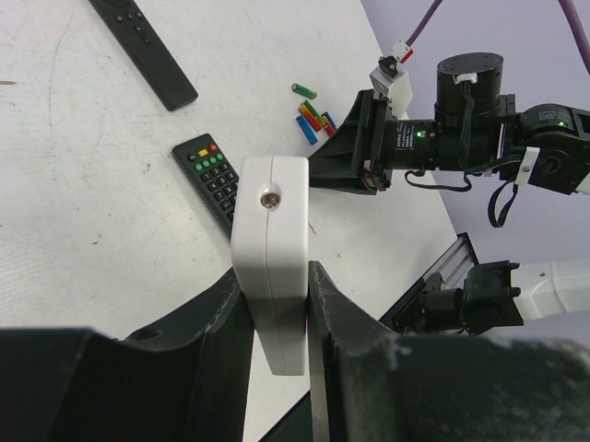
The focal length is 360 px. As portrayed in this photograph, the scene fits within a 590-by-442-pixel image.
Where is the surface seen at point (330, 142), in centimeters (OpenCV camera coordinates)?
(4.4, -9.8, 42.8)

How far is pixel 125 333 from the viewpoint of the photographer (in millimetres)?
272

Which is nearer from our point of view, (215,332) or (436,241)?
(215,332)

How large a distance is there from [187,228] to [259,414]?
18.4cm

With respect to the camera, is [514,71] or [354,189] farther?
[514,71]

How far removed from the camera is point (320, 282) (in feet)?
0.375

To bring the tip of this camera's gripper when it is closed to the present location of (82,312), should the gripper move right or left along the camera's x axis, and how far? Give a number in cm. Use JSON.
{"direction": "left", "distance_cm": 14.5}

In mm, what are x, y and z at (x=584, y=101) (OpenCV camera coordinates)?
(506, -215, 623)

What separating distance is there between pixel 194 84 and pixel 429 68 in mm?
570

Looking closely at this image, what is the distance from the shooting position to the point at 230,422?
0.295ft

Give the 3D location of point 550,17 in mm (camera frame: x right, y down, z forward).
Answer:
(445, -360, 620)

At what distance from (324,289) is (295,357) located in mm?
71

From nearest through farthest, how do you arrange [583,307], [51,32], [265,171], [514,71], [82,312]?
[265,171]
[82,312]
[51,32]
[583,307]
[514,71]

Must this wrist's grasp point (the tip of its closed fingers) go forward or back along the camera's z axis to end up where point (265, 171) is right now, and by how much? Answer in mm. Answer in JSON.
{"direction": "back", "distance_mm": 50}

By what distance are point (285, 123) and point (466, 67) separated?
22.5cm

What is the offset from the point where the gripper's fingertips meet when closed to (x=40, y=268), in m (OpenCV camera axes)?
(-0.168, 0.013, 0.095)

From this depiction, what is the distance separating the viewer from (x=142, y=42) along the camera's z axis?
13.35 inches

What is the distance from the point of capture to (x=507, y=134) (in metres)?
0.351

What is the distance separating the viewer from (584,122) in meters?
0.342

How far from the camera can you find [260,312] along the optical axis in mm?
117

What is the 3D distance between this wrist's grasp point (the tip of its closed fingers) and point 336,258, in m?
0.333

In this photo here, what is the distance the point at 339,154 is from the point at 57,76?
277 millimetres

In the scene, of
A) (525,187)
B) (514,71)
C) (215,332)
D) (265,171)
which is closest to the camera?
(215,332)

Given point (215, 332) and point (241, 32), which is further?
point (241, 32)

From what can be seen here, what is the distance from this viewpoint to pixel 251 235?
9.0 centimetres

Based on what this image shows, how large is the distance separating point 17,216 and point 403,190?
57.8 cm

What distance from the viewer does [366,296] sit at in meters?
0.498
